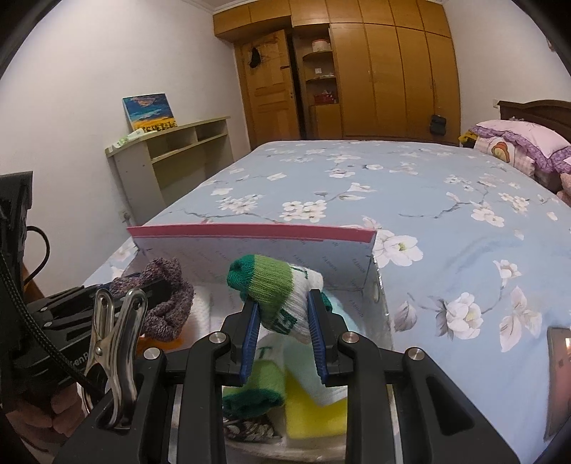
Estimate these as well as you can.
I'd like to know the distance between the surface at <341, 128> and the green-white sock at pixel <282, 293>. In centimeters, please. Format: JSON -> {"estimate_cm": 284}
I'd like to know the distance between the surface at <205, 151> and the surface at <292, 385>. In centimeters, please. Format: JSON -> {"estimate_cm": 229}
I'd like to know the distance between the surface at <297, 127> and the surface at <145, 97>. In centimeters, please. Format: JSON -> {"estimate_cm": 209}
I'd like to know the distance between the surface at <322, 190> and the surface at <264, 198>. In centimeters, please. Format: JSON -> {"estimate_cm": 13}
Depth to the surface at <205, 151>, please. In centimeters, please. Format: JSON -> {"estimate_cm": 201}
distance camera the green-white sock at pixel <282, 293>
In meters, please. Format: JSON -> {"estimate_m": 0.11}
